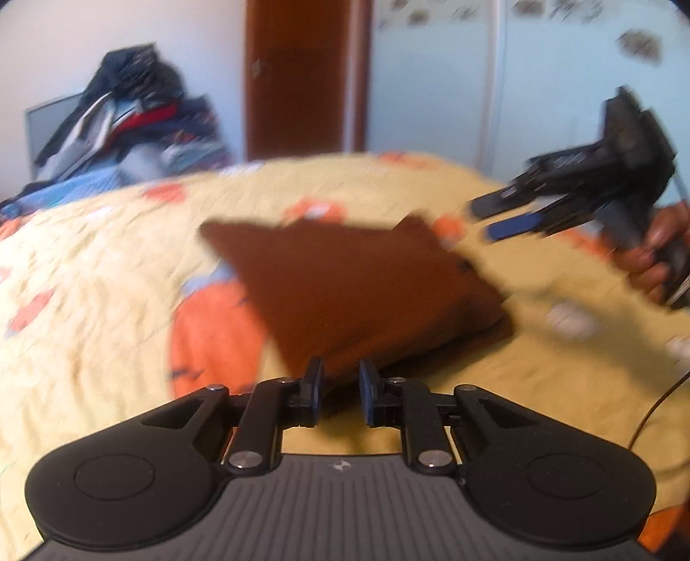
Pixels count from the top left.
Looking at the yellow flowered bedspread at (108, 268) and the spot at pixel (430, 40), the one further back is the spot at pixel (430, 40).
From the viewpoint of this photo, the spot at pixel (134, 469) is 5.0 centimeters away.
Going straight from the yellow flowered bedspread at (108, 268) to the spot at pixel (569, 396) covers 50.4 centimeters.
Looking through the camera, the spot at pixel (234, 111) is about 209.2 centimeters away.
